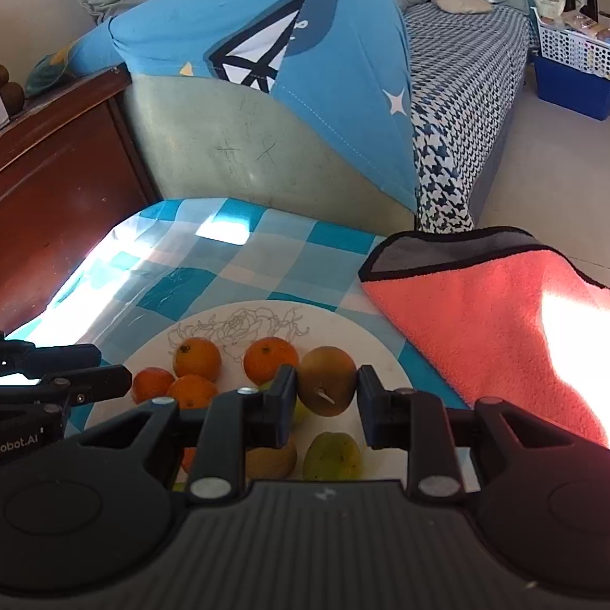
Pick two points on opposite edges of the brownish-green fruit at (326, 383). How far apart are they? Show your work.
True span: about 2.6 cm
Endpoints: (326, 346), (326, 416)
Span in pixels = 416 - 346 = 70 px
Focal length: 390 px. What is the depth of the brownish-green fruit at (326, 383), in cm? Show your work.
Distance = focal length * true span / span in pixels = 390 * 2.6 / 70 = 14.5 cm
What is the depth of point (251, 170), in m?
0.358
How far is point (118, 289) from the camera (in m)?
0.334
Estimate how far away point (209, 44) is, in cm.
27.0
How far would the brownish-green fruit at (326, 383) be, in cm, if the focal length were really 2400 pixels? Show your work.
Distance = focal length * true span / span in pixels = 2400 * 2.6 / 70 = 89.1 cm
